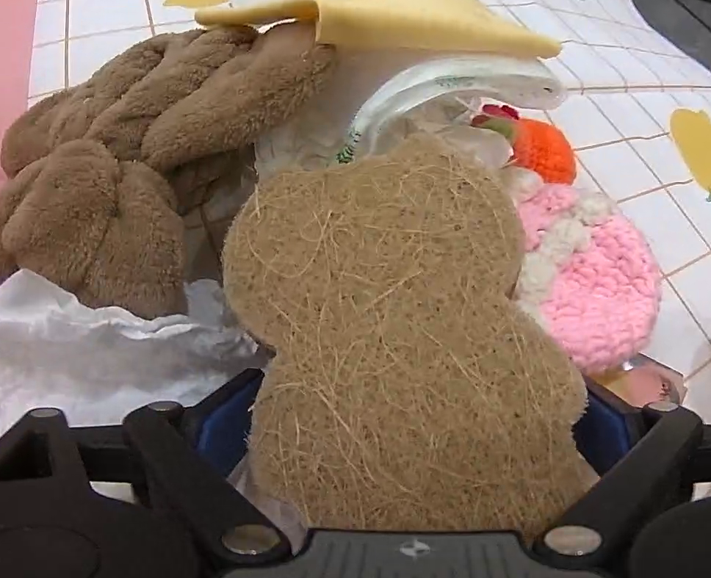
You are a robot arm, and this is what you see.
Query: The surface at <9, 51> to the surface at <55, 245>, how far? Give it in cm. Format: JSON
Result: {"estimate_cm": 16.0}
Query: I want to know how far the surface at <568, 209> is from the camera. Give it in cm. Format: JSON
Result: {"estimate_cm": 18.3}
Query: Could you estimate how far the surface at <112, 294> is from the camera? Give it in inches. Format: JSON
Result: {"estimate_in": 5.4}
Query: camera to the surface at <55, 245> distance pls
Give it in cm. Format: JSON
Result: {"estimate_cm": 13.4}
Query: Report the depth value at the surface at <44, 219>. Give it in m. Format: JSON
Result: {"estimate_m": 0.133}
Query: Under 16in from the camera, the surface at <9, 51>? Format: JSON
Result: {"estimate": true}
